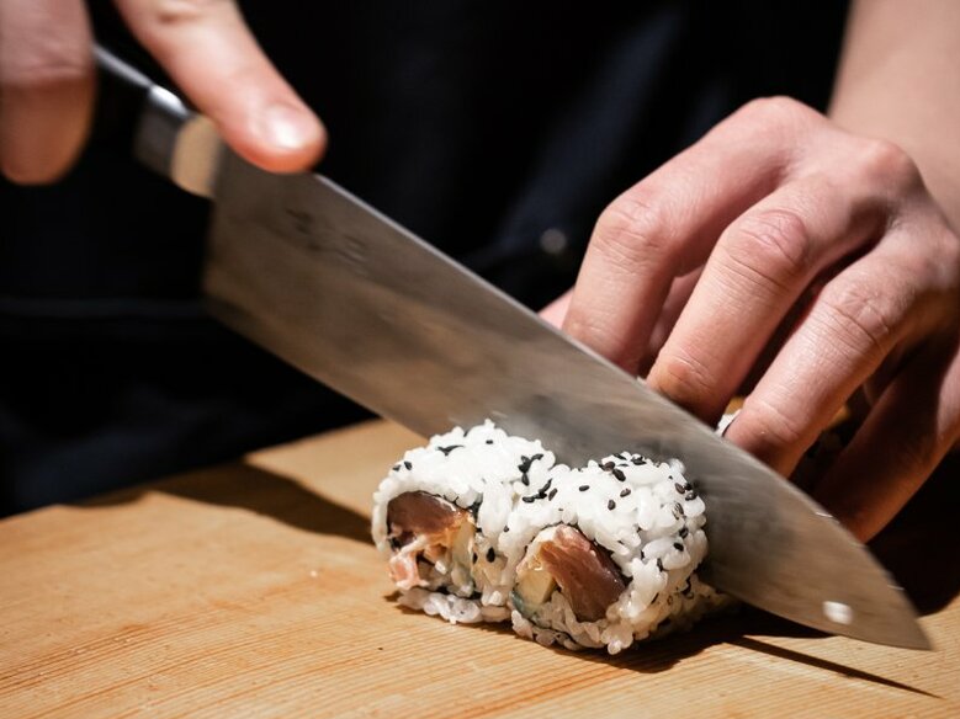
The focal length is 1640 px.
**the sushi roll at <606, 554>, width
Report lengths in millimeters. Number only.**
43

